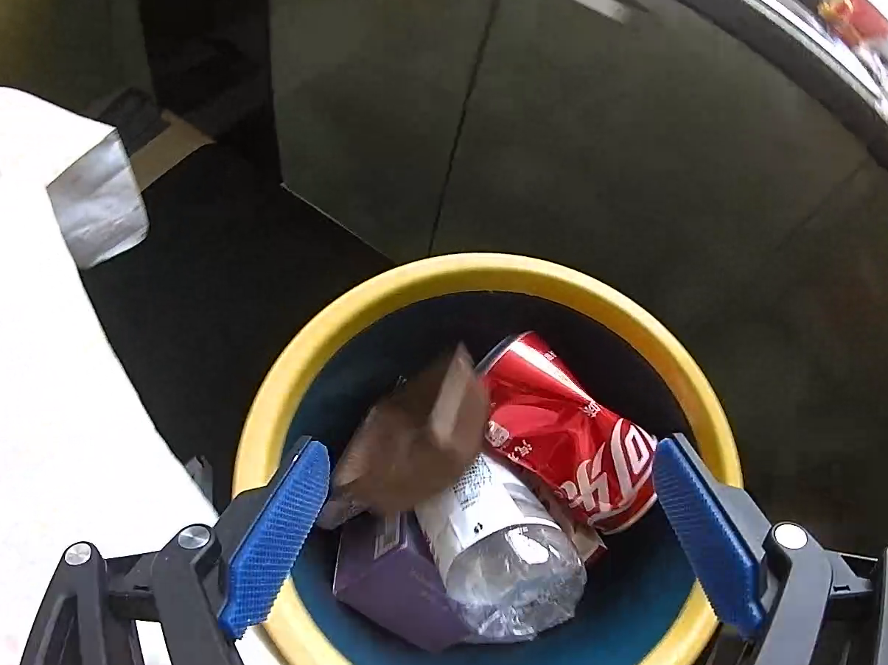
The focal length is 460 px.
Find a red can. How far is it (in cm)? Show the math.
Location: (564, 436)
Endpoints: (531, 475), (595, 401)
Apparent size = sqrt((595 - 531)**2 + (475 - 401)**2) = 98 px
Real size ~ 4.8 cm
Depth = focal length * real size / apparent size = 460 * 4.8 / 98 = 22.5 cm
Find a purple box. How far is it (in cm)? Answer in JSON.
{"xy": [387, 589], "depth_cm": 18.3}
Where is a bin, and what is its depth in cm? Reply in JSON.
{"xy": [489, 273], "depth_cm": 22.5}
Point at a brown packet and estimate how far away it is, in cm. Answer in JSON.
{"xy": [427, 429], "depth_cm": 18.4}
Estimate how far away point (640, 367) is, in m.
0.232
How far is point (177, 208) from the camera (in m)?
0.900
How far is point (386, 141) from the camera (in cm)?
64.5
